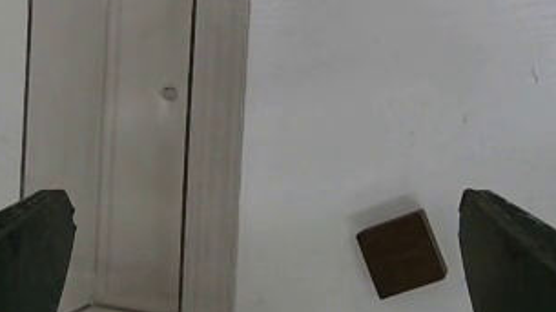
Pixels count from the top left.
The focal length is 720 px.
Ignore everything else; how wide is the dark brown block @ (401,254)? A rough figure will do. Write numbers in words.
Three centimetres

